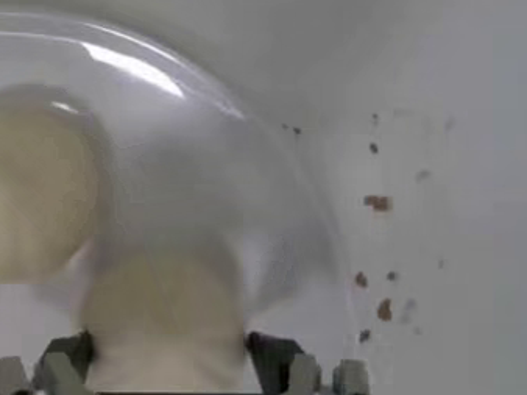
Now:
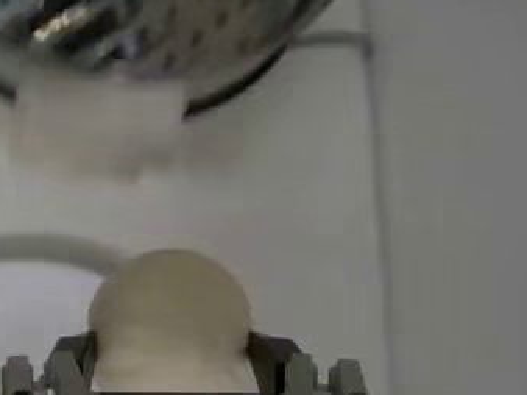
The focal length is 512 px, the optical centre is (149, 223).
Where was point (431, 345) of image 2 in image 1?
out of view
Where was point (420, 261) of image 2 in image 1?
out of view
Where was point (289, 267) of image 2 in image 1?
[457, 34]
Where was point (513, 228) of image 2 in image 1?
out of view
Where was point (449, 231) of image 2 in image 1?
out of view
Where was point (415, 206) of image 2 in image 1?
out of view
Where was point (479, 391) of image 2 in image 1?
out of view
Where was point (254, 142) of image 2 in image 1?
out of view
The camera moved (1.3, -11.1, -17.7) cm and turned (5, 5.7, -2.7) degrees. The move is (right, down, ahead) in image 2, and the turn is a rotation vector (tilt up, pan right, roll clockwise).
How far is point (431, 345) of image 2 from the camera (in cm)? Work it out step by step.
In image 1: out of view, so can't triangulate
Estimated depth: about 42.7 cm
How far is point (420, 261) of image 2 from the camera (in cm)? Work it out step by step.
In image 1: out of view, so can't triangulate
Estimated depth: about 44.4 cm
